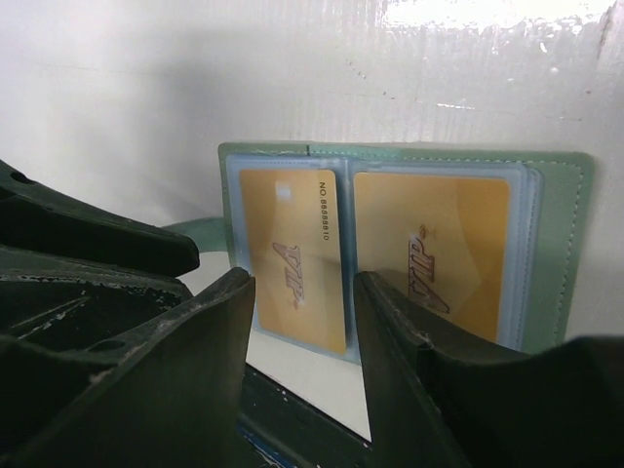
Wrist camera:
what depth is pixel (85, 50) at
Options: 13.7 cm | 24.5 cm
24.5 cm
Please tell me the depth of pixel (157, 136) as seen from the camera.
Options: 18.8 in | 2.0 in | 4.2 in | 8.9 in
8.9 in
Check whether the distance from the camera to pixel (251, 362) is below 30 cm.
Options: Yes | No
Yes
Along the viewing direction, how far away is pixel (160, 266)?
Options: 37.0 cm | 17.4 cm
17.4 cm
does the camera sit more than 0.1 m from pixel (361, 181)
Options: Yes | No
Yes
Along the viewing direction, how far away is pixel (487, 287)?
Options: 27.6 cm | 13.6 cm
13.6 cm
